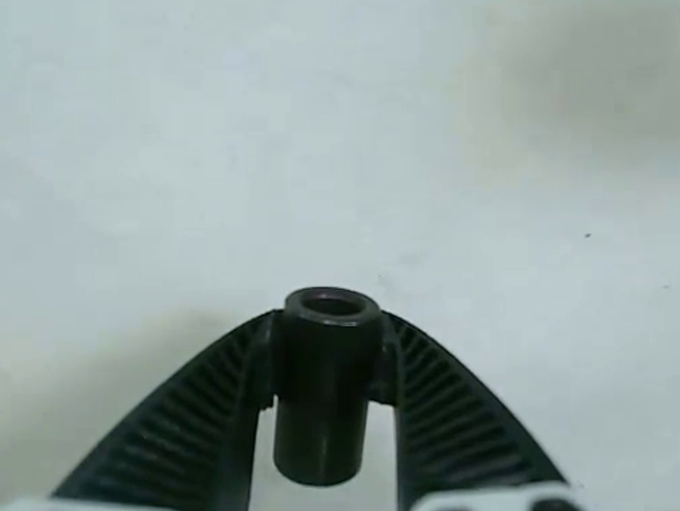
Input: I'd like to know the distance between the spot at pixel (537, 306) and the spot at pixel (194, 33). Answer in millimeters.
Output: 163 millimeters.
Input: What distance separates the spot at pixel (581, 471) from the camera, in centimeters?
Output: 22.7 centimeters.
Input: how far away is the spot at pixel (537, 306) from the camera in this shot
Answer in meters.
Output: 0.234 meters.
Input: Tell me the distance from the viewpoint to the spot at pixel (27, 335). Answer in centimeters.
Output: 18.9 centimeters.
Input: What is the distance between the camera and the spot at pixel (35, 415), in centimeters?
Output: 18.7 centimeters.
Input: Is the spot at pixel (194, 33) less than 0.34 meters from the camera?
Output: Yes.
